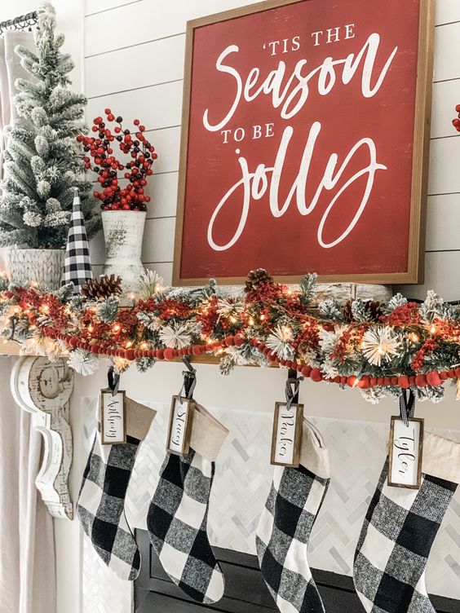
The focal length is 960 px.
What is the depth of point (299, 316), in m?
1.876
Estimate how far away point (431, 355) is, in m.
1.738
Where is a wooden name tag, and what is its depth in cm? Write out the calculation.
Pixel: (405, 453)
Endpoints: (404, 487), (409, 419)
Size in the image = √((409 − 404)² + (487 − 419)²) = 68 px
True size ≈ 13.1 cm
Distance from the camera = focal length × true size ÷ size in the image = 960 × 13.1 ÷ 68 = 184.9 cm
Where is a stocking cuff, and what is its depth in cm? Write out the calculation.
Pixel: (314, 452)
Endpoints: (305, 419), (321, 478)
Size in the image = √((321 − 305)² + (478 − 419)²) = 61 px
True size ≈ 12.6 cm
Distance from the camera = focal length × true size ÷ size in the image = 960 × 12.6 ÷ 61 = 198.3 cm
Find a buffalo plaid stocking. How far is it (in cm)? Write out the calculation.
Pixel: (189, 513)
Endpoints: (186, 593), (197, 405)
Size in the image = √((197 − 186)² + (593 − 405)²) = 188 px
True size ≈ 41.5 cm
Distance from the camera = focal length × true size ÷ size in the image = 960 × 41.5 ÷ 188 = 211.9 cm
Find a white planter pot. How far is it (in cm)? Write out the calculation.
Pixel: (124, 246)
Endpoints: (121, 211), (126, 292)
Size in the image = √((126 − 121)² + (292 − 211)²) = 81 px
True size ≈ 19.9 cm
Distance from the camera = focal length × true size ÷ size in the image = 960 × 19.9 ÷ 81 = 235.9 cm
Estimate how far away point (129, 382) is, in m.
2.581
